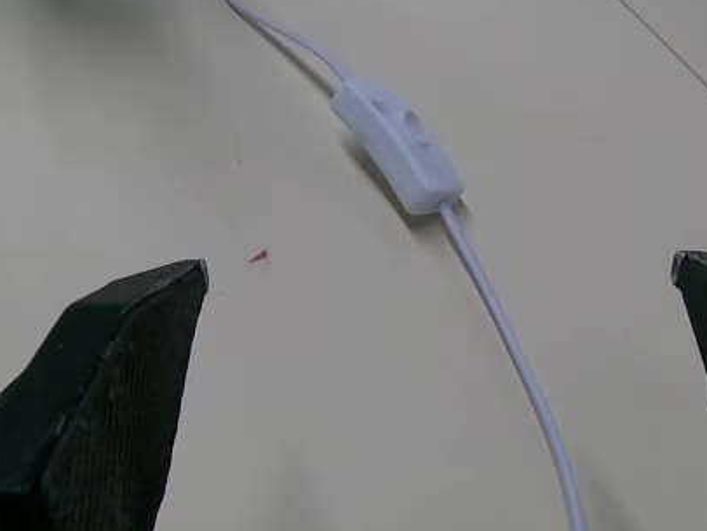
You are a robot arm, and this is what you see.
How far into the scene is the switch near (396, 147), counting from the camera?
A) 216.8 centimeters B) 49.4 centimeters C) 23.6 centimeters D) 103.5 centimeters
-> C
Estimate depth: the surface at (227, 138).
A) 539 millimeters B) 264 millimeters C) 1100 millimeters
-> B
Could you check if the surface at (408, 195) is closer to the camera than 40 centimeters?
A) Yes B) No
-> A
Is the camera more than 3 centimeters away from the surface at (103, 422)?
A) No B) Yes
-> B
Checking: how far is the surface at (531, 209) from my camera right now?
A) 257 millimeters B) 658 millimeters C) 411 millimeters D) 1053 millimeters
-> A
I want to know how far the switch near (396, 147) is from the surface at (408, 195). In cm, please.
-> 1.8 centimeters.
